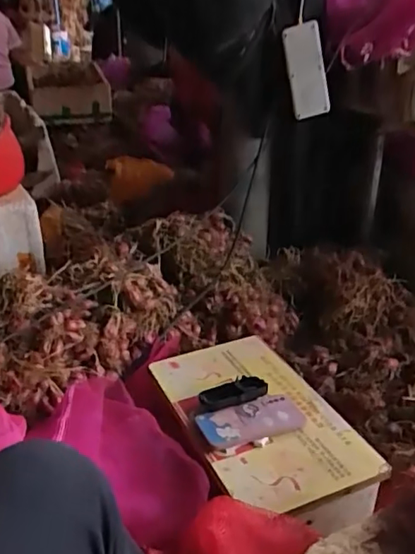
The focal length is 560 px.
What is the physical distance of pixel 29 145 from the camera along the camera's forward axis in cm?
209.0

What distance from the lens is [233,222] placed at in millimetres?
1549

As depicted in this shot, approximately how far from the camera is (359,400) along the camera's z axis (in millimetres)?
1095

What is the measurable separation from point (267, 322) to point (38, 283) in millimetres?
515

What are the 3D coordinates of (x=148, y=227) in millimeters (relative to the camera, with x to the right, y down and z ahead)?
(-151, -123, 1442)

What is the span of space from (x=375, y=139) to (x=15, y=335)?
102.2cm

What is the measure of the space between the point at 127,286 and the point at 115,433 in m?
0.322

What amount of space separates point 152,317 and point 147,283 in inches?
2.97

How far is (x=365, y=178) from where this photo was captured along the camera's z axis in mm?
1593

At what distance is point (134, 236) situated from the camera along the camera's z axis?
4.815ft

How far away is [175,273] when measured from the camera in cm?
140.7

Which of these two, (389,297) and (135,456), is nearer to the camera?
(135,456)

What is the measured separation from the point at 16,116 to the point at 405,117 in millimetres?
1344

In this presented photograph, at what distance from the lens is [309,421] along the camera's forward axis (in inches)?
35.69

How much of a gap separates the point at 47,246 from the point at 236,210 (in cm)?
73.5

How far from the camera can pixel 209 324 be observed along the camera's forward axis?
4.167ft

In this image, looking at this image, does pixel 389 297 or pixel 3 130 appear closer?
pixel 389 297

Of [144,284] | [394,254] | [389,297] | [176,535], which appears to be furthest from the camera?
[394,254]

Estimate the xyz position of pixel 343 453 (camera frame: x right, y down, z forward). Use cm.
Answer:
(20.8, 27.1, 84.8)

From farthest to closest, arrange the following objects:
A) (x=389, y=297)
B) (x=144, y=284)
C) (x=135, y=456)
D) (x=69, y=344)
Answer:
(x=389, y=297), (x=144, y=284), (x=69, y=344), (x=135, y=456)

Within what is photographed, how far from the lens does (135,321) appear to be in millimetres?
1144

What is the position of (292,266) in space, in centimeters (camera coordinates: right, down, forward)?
(22.2, -2.3, 151.3)

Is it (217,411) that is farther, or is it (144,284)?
(144,284)
